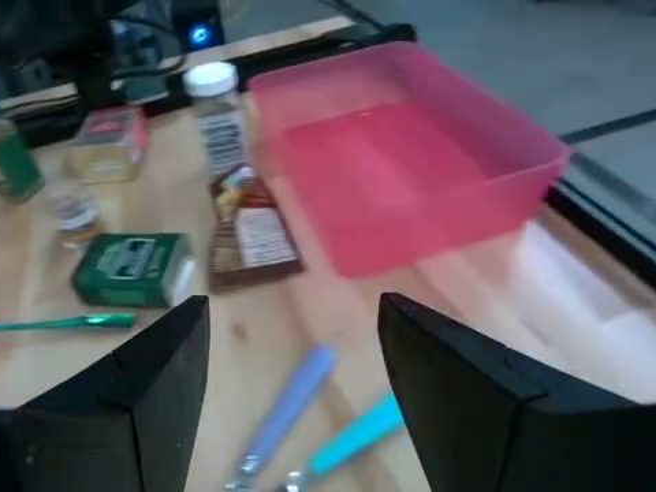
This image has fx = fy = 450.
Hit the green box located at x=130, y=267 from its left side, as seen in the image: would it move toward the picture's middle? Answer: yes
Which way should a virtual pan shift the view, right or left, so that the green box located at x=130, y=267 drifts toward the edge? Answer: right
